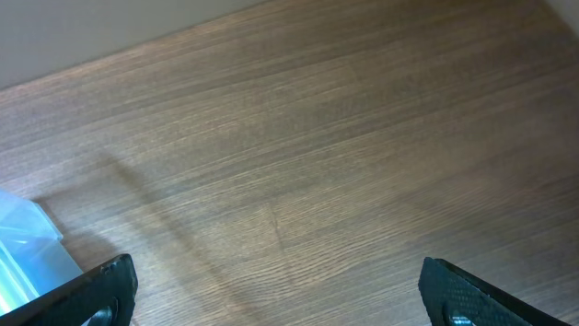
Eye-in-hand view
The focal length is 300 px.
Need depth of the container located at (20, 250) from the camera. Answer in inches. The camera is 10.7 inches from the container located at (20, 250).
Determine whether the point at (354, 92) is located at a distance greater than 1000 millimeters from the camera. No.
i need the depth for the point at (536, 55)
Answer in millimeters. It's roughly 411 millimeters from the lens.
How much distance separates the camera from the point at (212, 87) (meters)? Somewhere near 0.402 meters.
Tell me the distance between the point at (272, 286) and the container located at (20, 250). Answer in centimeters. The distance is about 24.2 centimeters.
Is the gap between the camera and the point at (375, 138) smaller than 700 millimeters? Yes.
